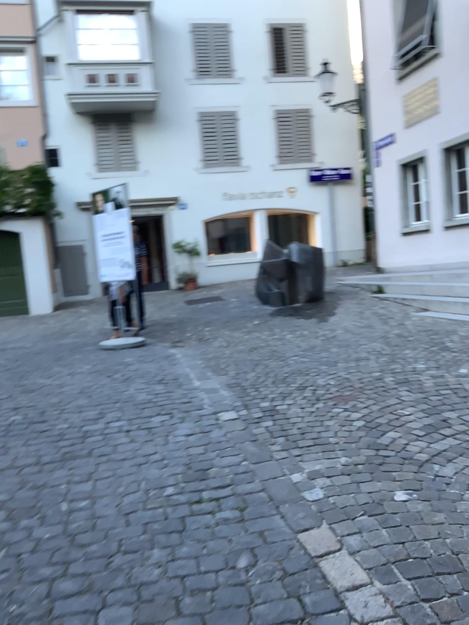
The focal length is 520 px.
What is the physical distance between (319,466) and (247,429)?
32.2 inches

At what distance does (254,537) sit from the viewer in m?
2.31

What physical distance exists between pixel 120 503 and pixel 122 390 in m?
2.22

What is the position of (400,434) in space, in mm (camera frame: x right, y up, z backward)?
(1018, -786, -3195)

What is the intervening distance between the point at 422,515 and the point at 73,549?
156cm

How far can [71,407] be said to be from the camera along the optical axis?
4.48 metres

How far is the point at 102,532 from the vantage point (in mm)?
2467

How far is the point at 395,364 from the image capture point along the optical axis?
187 inches

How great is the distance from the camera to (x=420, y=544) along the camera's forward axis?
6.97 ft

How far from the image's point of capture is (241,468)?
3.02 metres

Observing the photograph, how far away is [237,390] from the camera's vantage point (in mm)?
4602

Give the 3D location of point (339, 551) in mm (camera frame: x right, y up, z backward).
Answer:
(430, -998, -2127)

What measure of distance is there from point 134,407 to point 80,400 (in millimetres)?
614

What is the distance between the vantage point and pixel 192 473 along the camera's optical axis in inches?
119

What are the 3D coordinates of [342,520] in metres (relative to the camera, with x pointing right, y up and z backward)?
(0.49, -0.96, -2.35)

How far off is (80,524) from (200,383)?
2.47m

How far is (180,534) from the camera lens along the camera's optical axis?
2.39 metres
